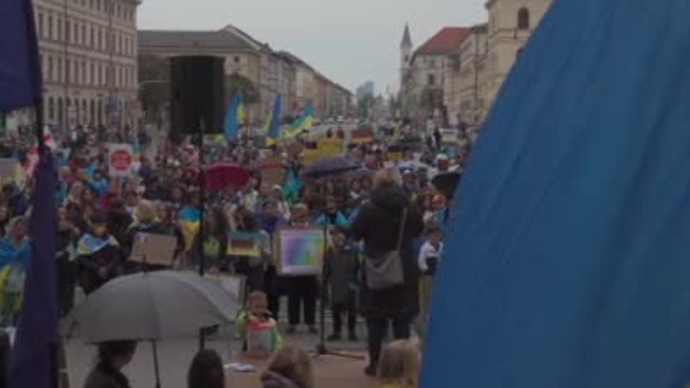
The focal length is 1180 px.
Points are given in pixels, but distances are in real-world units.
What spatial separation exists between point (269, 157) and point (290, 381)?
70.1 ft

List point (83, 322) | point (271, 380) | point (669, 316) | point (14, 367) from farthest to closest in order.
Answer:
point (83, 322) → point (271, 380) → point (14, 367) → point (669, 316)

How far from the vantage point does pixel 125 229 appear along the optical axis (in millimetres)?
14986

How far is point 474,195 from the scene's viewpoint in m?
1.96

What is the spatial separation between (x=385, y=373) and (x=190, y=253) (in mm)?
11696

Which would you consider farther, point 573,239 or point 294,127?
point 294,127

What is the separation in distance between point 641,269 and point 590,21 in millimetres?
429

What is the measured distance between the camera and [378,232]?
32.2 ft

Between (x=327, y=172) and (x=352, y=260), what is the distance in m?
4.57

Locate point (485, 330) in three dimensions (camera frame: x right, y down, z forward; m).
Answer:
(0.21, 0.21, 1.81)

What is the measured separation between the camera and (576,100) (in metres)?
1.79

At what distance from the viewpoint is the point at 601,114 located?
5.68ft

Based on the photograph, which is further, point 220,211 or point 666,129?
point 220,211

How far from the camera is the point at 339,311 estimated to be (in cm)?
1392

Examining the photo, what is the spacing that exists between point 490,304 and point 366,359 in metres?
9.66

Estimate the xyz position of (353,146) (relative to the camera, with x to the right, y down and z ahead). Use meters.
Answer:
(0.29, -1.56, 39.01)

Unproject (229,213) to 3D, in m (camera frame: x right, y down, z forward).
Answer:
(-1.57, 0.26, 16.05)

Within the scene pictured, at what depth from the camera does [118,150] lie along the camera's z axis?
23895mm

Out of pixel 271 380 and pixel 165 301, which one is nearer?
pixel 271 380

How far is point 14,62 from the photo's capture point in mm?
3312

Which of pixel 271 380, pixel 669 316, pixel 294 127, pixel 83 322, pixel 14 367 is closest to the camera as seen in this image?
pixel 669 316

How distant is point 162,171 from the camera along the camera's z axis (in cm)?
2645

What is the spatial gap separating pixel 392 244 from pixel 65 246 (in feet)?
17.5
